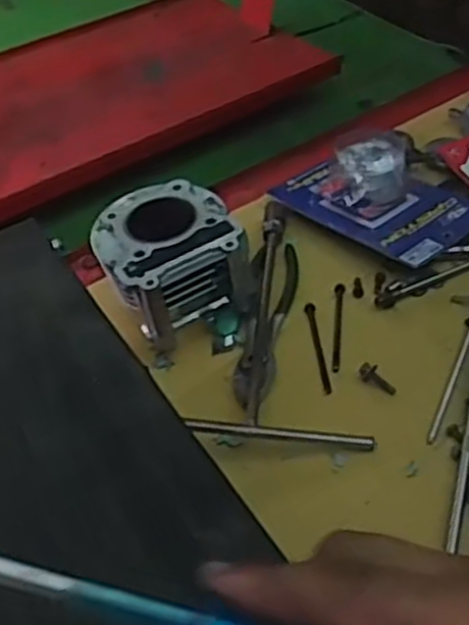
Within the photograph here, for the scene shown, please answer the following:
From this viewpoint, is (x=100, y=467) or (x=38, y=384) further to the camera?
(x=38, y=384)

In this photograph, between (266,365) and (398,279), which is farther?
(398,279)

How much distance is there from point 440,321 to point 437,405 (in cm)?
9.0

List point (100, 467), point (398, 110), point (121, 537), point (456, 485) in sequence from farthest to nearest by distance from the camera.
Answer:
point (398, 110) → point (456, 485) → point (100, 467) → point (121, 537)

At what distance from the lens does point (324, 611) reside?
0.793 ft

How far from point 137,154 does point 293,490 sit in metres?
1.58

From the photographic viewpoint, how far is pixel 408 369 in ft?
2.10

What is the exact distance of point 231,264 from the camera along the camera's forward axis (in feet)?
2.19

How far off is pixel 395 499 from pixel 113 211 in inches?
13.78

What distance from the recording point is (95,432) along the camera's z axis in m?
0.44

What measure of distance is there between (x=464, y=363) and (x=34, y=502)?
1.211ft

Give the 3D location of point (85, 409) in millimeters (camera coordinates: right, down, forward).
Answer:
(-83, 54, 455)

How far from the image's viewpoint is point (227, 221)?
671 millimetres

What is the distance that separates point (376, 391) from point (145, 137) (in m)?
1.50

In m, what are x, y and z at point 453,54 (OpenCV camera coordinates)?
(0.709, -0.838, 2.462)

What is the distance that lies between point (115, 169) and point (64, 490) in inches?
66.74

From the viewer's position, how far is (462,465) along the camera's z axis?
0.56 meters

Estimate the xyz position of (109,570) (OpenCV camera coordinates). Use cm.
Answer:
(-5.6, 11.8, 37.1)

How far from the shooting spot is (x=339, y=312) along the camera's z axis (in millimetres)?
703

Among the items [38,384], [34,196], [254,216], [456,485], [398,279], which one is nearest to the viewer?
[38,384]

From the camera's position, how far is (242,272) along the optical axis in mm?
688

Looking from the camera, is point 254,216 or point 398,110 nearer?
point 254,216

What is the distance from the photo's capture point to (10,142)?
2.01m
